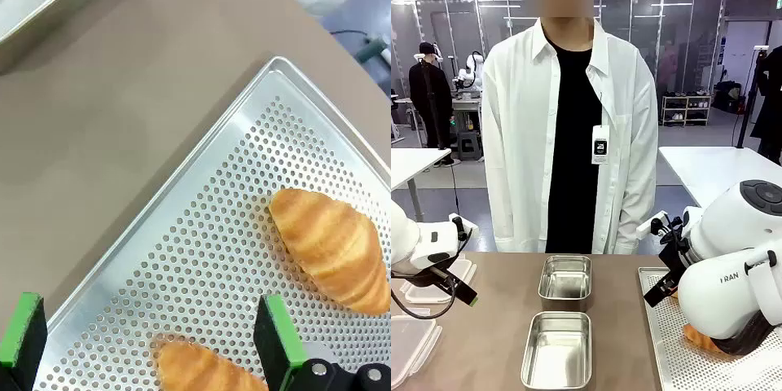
Question: Tell me if pixel column 14, row 99 is beyond 4 inches from the camera.
a. Yes b. No
Answer: a

Question: Say whether pixel column 372, row 71 is located less than 150 inches from the camera that shot this.
a. Yes b. No
Answer: a

Question: Tell me the distance between the camera and the tray @ column 236, row 172.
a. 11.5 inches b. 20.5 inches c. 36.6 inches
Answer: a

Question: Need depth of pixel column 339, row 258 from the camera.
a. 1.6 inches b. 5.5 inches c. 3.0 inches d. 10.2 inches
Answer: d

Question: Is it more than 7 inches from the camera to pixel column 300, row 260?
a. No b. Yes
Answer: b

Question: How far is it from pixel column 14, row 99 over to the tray @ column 236, row 172?
a. 3.3 inches b. 0.8 inches c. 1.6 inches d. 7.0 inches
Answer: d

Question: does pixel column 87, row 287 sit further than 20 inches away from the lens
a. No b. Yes
Answer: a

Question: I need the actual distance from pixel column 372, row 71 to pixel column 300, row 260, not the on-screen one.
a. 13.9 inches b. 29.7 inches c. 136.3 inches d. 63.7 inches
Answer: d

